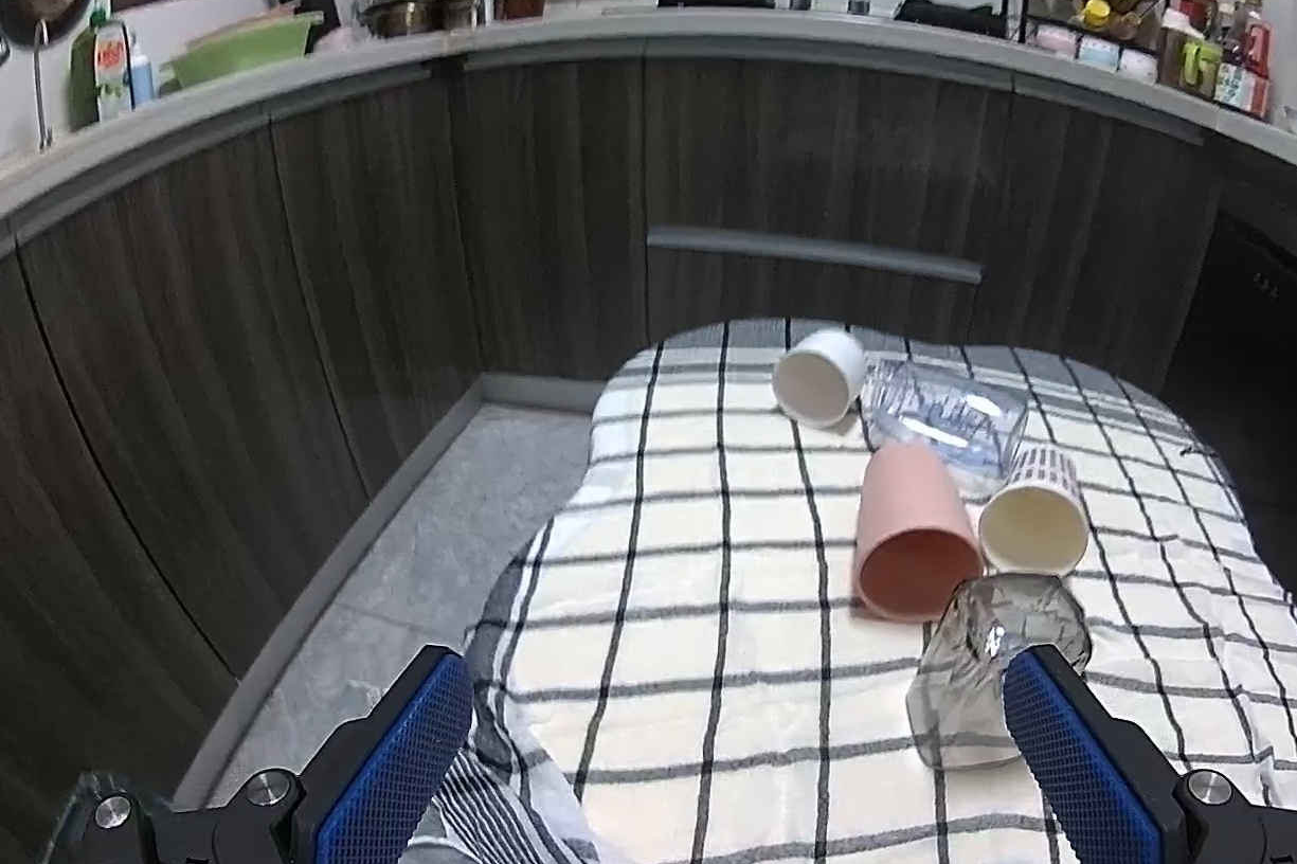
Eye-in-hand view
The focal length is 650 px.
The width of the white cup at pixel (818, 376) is 8.2 cm.
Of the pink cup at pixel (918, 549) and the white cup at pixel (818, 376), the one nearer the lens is the pink cup.
